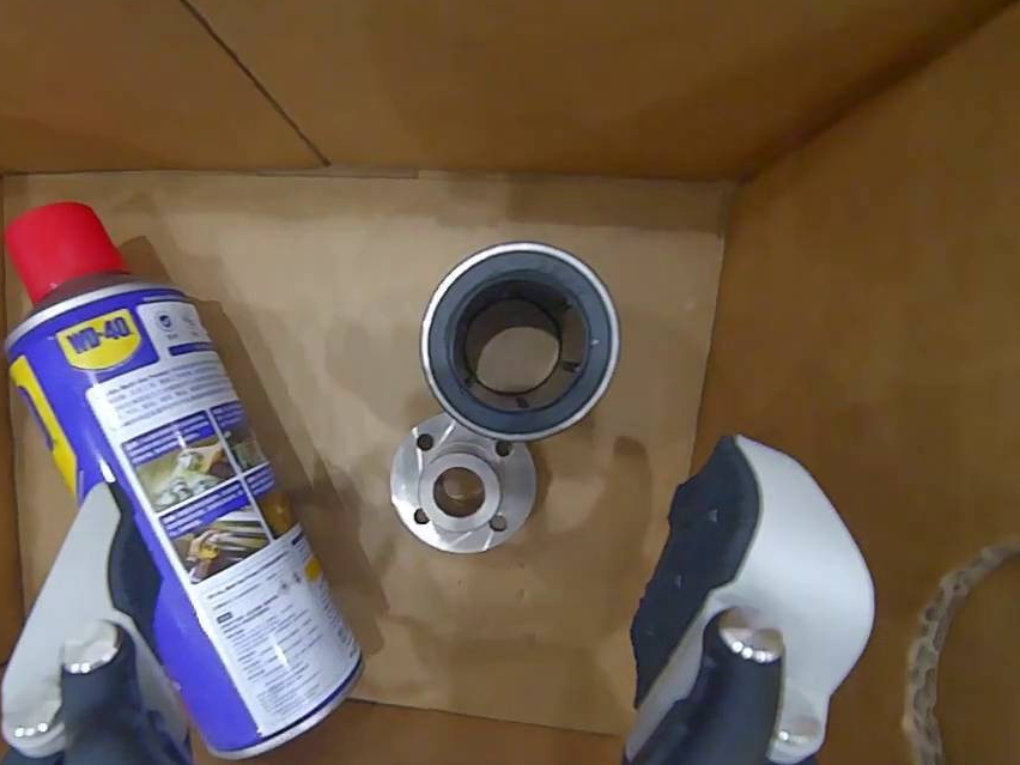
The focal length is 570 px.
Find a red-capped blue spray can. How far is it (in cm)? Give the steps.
Location: (183, 489)
Edges: (34, 208), (302, 733)
Apparent size = sqrt((302 - 34)**2 + (733 - 208)**2) = 589 px
Physical size ~ 19.2 cm
Distance from the camera = focal length * physical size / apparent size = 570 * 19.2 / 589 = 18.6 cm
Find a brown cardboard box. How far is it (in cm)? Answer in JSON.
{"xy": [521, 19], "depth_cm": 10.8}
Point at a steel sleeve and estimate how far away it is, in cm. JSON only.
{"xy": [521, 337], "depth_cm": 21.3}
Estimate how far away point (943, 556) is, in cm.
8.9
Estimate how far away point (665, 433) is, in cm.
21.2
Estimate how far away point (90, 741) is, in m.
0.068
